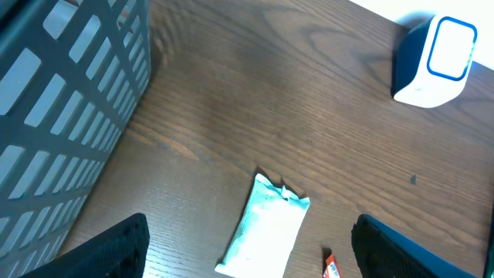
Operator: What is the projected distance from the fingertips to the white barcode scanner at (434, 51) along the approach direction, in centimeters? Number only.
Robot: 31.7
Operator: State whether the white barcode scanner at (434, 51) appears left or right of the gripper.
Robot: right
